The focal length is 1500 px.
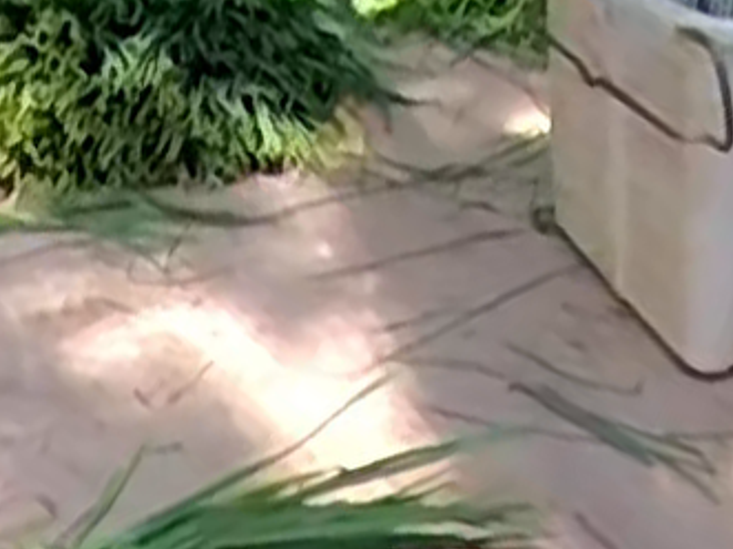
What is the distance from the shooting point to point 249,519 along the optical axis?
0.83 meters

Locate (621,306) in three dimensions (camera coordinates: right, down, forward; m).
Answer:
(0.248, 0.032, 1.470)

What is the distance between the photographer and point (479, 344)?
1.47 metres

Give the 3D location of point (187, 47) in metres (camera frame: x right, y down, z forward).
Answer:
(-0.204, -0.257, 1.714)

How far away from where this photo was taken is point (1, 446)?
132.1 centimetres

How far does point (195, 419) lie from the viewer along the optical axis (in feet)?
4.35

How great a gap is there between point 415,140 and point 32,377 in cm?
56.6

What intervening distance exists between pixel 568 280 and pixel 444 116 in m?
0.37

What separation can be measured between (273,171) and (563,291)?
1.312 feet

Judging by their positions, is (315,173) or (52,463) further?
(315,173)

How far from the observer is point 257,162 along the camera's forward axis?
172.0 centimetres

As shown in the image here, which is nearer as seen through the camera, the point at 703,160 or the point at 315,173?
the point at 703,160

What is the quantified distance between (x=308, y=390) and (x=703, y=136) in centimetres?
46.4

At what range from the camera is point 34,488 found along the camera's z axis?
4.170 ft

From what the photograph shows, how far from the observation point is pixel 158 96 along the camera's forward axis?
1.66 metres

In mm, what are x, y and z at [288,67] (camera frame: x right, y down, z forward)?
(-90, -240, 1758)

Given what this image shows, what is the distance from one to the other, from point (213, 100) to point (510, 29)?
38.7cm

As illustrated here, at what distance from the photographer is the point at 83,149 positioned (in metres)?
1.68

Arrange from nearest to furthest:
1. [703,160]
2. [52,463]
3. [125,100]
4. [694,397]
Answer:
[703,160] → [52,463] → [694,397] → [125,100]

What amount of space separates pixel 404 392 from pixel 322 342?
0.379 ft

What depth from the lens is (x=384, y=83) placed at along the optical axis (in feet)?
6.04

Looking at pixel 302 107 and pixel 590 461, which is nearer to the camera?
pixel 590 461

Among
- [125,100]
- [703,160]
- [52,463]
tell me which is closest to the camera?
[703,160]
